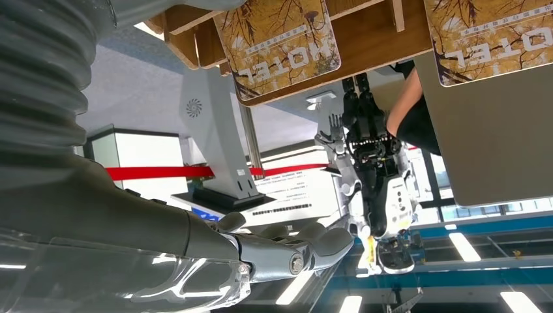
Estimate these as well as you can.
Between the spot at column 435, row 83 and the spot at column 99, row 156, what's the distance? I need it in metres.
3.615
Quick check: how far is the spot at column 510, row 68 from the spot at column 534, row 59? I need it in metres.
0.008
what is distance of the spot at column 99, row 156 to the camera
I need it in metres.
3.166
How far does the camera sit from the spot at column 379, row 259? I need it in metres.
1.915
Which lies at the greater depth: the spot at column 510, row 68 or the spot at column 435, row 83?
spot at column 435, row 83
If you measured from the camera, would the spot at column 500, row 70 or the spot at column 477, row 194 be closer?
spot at column 500, row 70
